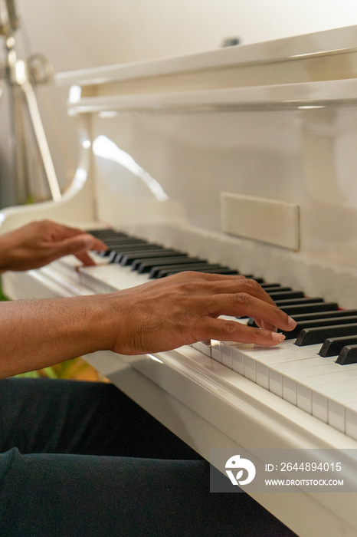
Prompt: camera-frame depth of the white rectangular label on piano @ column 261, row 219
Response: Depth: 992 millimeters.

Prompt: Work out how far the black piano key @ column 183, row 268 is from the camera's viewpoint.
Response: About 1052 millimeters.

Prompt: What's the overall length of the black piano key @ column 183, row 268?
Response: I'd guess 88 millimeters.

